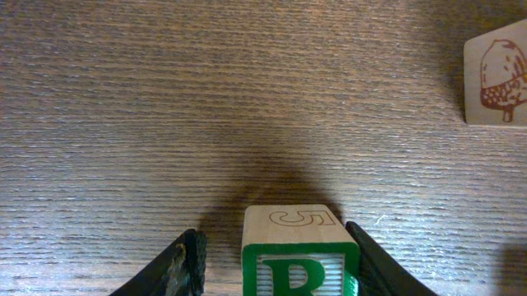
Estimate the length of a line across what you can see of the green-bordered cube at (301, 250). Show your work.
Physical size ≈ 3.1 cm
Opposite edges: (242, 250), (358, 250)
Size in pixels = 358 − 242 = 116 px
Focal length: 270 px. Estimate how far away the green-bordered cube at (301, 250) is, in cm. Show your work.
Distance = focal length × physical size / size in pixels = 270 × 3.1 / 116 = 7.2 cm
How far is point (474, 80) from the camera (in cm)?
9.0
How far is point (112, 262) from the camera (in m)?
0.101
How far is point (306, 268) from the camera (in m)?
0.070
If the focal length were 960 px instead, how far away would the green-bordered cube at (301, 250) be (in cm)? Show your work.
Distance = focal length × physical size / size in pixels = 960 × 3.1 / 116 = 25.7 cm
